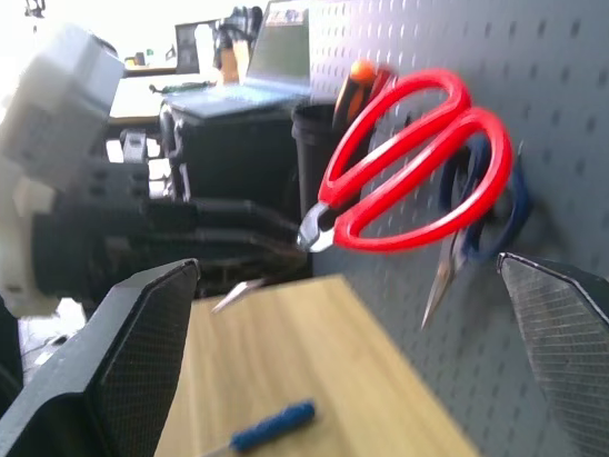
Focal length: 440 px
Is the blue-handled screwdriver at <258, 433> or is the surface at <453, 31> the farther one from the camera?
the blue-handled screwdriver at <258, 433>
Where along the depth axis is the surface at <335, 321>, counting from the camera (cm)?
55.4 cm
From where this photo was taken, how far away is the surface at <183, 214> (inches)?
7.6 in
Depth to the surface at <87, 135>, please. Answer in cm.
14.0 cm
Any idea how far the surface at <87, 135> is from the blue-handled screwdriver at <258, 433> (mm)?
326 mm
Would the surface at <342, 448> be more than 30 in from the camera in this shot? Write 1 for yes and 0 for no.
0
